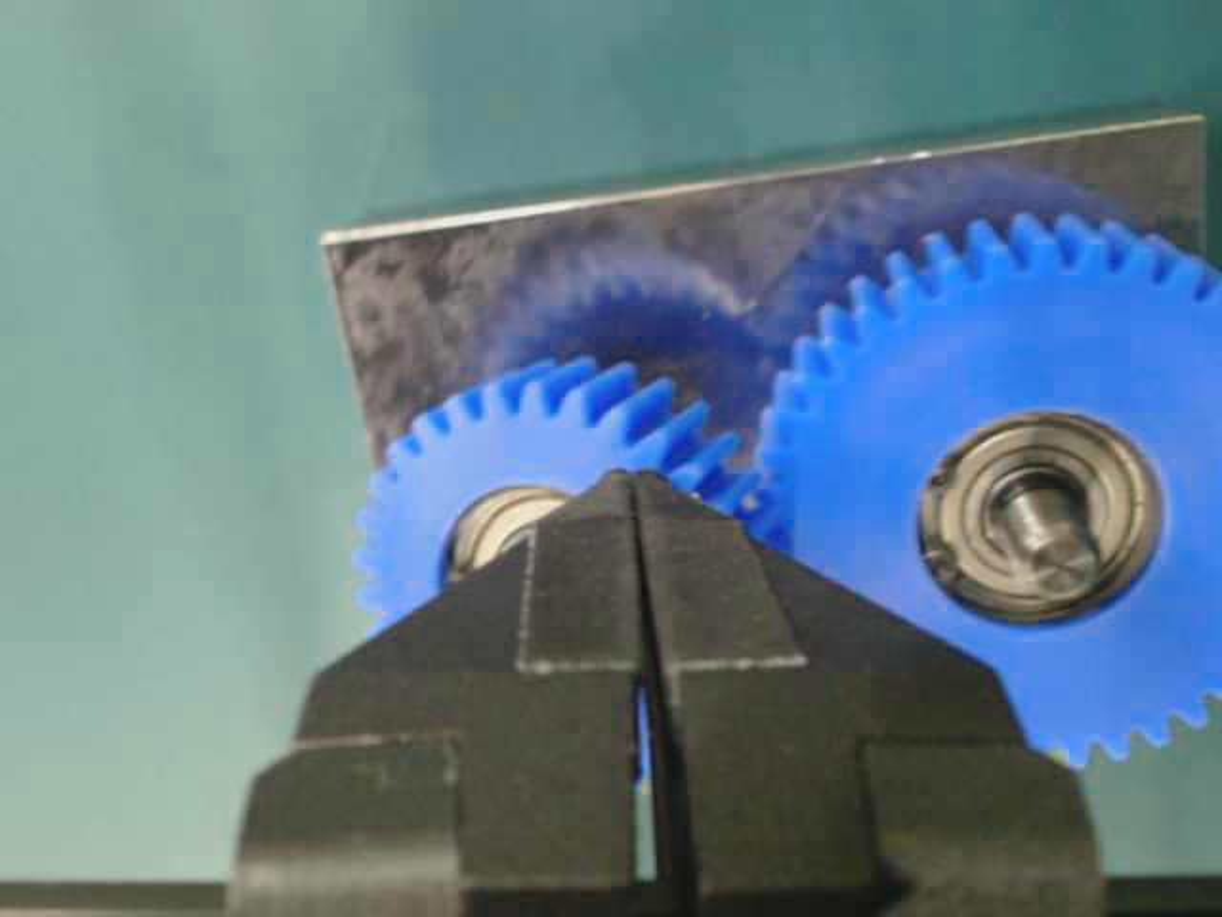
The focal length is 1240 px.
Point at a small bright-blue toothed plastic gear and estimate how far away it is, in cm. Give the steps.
Position in the image: (548, 425)
Opposite edges: (362, 528), (705, 413)
Size in the image = √((705 − 362)² + (528 − 413)²) = 362 px
Real size ≈ 5.7 cm
Distance from the camera = focal length × real size ÷ size in the image = 1240 × 5.7 ÷ 362 = 19.5 cm
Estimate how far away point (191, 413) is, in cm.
25.0
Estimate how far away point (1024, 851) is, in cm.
7.9
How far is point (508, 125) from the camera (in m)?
0.219
